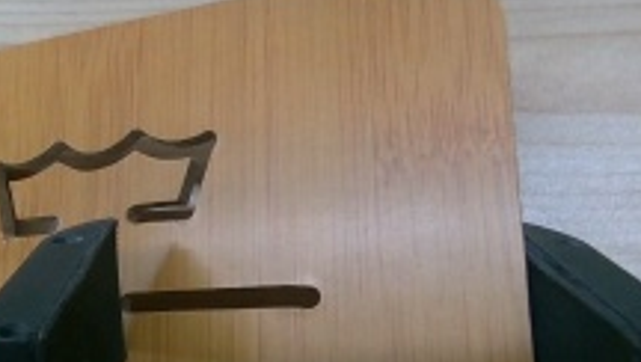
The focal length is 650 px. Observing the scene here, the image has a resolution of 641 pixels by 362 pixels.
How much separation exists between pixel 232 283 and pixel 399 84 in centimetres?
3.6

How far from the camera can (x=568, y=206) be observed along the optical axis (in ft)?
0.408

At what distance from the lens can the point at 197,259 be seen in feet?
0.297

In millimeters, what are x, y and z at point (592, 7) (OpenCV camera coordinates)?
(53, -34, 135)

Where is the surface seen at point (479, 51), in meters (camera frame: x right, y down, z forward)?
(0.021, -0.017, 0.090)

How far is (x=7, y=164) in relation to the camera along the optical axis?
0.103 meters

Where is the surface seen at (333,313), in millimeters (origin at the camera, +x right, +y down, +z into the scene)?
(2, 17, 84)

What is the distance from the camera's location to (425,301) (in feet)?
0.270

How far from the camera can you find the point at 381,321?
0.272 feet

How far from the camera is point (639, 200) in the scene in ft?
0.407

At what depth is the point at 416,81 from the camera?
0.299 feet

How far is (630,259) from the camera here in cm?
12.1

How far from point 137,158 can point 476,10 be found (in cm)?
5.3

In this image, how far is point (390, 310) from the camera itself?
83 millimetres
